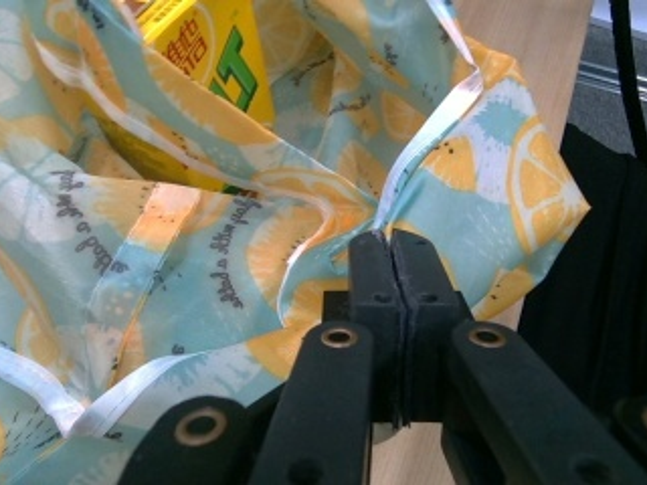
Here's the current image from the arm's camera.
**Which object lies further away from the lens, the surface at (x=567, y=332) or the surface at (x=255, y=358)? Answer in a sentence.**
When the surface at (x=567, y=332) and the surface at (x=255, y=358) are compared by camera distance, the farther is the surface at (x=567, y=332).

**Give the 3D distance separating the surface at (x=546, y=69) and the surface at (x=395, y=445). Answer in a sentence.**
The Euclidean distance from the surface at (x=546, y=69) to the surface at (x=395, y=445) measures 25.3 cm.

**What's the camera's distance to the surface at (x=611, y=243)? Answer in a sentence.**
The surface at (x=611, y=243) lies at roughly 28.9 cm from the camera.

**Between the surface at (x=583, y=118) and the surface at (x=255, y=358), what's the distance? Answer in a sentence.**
Going straight from the surface at (x=583, y=118) to the surface at (x=255, y=358) covers 141.6 cm.

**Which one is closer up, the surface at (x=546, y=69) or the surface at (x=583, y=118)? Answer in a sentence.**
Looking at the surface at (x=546, y=69) and the surface at (x=583, y=118), the camera sits closer to the surface at (x=546, y=69).

